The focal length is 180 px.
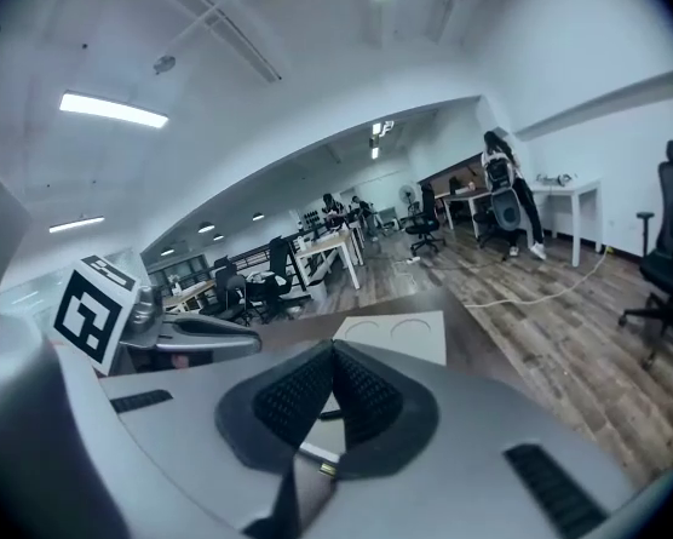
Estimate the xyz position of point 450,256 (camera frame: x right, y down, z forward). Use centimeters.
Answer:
(167.2, -17.2, 241.6)

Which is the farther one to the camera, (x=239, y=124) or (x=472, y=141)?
(x=472, y=141)

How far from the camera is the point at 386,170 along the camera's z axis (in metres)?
4.86

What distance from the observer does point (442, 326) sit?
12.16 inches

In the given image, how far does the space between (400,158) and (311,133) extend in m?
3.79

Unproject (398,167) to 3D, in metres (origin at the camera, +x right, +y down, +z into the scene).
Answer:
(1.877, -3.000, 4.790)

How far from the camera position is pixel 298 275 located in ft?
8.81

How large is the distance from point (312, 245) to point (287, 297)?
0.92m

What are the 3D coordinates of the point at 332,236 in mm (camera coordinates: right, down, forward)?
(-68, -532, 2928)

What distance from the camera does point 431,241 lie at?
9.837 ft

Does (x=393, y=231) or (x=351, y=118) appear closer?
(x=351, y=118)

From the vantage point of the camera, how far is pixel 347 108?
182.5cm

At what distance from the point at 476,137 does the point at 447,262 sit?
92.12 inches

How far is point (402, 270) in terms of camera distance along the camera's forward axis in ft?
8.50

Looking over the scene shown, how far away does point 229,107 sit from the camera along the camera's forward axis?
1.94m

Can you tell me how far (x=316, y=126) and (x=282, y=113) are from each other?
56.1 cm

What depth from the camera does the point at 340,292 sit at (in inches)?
103.26

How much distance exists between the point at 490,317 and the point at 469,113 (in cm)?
331.2

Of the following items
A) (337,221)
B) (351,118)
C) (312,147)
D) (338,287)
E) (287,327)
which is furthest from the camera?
(337,221)

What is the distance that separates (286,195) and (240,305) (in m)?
3.70

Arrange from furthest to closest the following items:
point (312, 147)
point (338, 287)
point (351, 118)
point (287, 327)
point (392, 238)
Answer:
point (392, 238)
point (338, 287)
point (312, 147)
point (351, 118)
point (287, 327)

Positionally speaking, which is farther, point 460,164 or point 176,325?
point 460,164

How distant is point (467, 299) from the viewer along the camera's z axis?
1.46 metres
